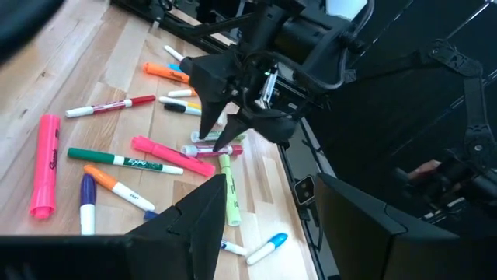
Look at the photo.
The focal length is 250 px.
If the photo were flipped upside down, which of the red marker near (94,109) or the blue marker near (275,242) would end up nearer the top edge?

The blue marker.

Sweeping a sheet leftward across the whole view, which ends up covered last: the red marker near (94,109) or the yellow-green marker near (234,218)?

The red marker.

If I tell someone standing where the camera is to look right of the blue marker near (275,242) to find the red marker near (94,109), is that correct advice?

No.

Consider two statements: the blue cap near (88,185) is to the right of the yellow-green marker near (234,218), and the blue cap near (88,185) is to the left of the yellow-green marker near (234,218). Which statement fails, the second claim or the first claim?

The first claim.

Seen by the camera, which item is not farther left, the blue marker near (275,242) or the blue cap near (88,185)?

The blue marker.

